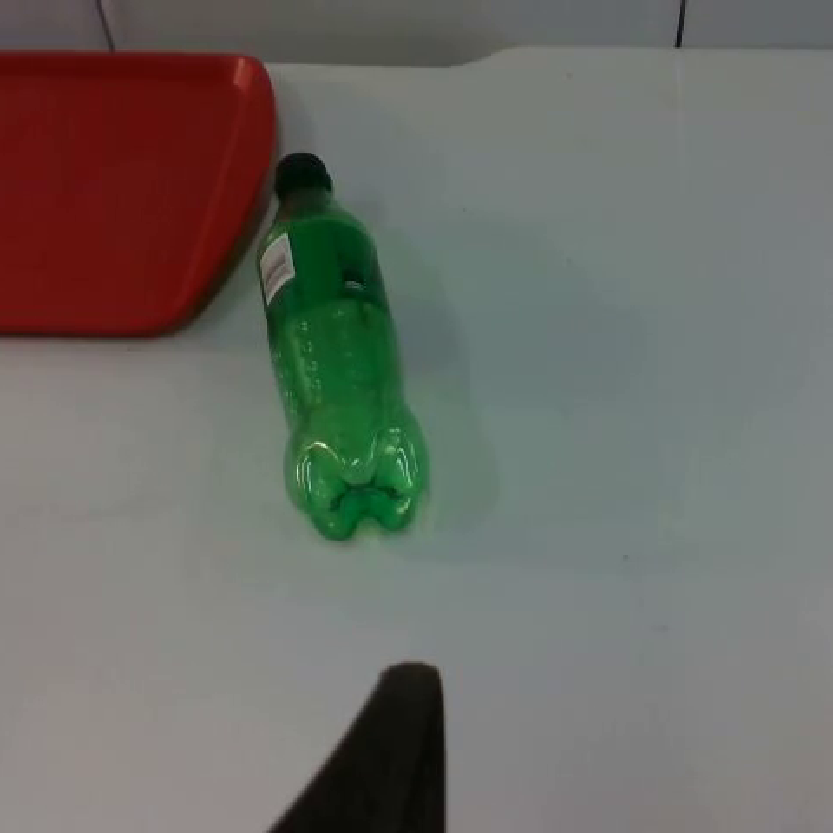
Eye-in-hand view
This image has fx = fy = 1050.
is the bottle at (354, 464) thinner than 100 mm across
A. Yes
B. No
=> A
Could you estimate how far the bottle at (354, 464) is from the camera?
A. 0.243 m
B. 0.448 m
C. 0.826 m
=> B
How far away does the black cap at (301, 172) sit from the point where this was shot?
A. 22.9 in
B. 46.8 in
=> A
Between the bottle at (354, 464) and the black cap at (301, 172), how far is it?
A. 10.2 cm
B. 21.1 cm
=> B
